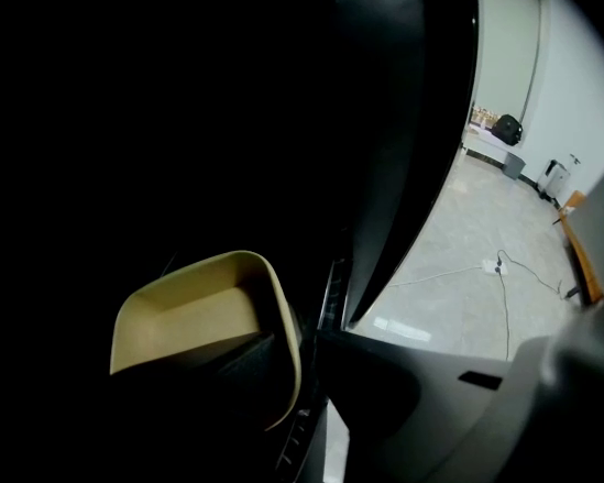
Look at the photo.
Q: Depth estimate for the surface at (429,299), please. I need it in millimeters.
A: 735 millimeters
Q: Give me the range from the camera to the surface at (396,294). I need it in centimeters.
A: 79.1 centimeters
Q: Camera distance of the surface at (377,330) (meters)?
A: 0.698 meters
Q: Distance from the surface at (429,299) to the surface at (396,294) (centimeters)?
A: 18.8 centimeters
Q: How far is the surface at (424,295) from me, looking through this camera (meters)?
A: 0.756 meters
